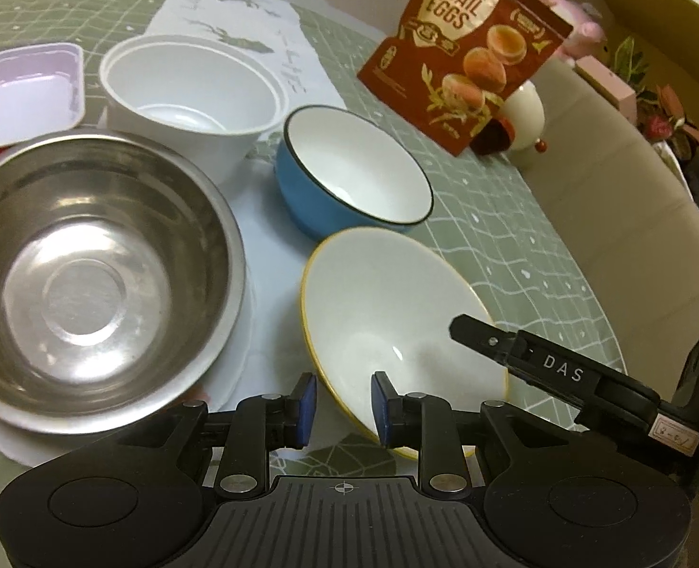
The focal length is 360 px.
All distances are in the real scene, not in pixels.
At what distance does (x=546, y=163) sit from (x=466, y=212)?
0.449 meters

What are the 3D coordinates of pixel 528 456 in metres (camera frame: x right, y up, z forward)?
(0.039, -0.037, 0.063)

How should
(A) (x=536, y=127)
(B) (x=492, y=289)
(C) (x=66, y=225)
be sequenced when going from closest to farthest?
1. (C) (x=66, y=225)
2. (B) (x=492, y=289)
3. (A) (x=536, y=127)

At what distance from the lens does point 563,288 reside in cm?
57.7

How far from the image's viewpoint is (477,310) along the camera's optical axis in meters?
0.264

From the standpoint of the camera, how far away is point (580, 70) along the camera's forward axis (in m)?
0.657

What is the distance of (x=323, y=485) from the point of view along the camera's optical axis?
2.35 inches

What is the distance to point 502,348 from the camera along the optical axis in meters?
0.189

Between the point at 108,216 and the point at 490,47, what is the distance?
24.31 inches

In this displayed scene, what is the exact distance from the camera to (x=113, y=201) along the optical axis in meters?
0.196

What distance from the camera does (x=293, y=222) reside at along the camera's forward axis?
30.3 centimetres

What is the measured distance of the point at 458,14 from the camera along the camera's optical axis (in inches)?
18.22

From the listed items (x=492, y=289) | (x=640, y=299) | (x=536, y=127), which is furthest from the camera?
(x=536, y=127)

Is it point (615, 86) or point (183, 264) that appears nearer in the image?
point (183, 264)

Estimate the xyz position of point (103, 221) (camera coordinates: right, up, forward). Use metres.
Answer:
(-0.165, 0.043, 0.195)

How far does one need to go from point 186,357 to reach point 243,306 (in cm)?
7.5

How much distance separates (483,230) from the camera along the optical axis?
49.6 cm

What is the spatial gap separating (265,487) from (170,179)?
0.201 meters

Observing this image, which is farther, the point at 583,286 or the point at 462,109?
the point at 583,286

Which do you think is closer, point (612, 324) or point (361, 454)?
point (361, 454)

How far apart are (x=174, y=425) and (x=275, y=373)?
149 millimetres

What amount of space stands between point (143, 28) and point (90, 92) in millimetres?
211

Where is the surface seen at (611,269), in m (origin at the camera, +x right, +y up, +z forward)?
(0.569, 0.037, 0.620)
